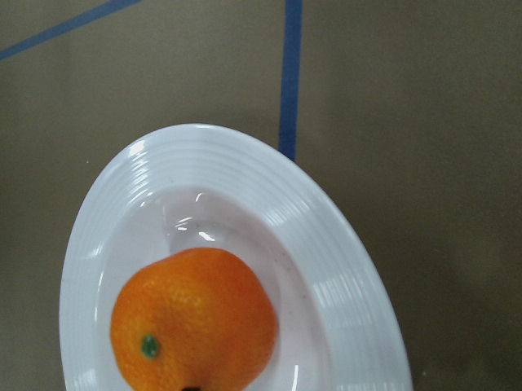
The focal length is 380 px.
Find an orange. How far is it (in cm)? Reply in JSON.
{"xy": [194, 321], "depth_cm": 14.6}
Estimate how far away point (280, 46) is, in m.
0.191
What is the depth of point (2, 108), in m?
0.391
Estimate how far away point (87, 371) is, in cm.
22.6
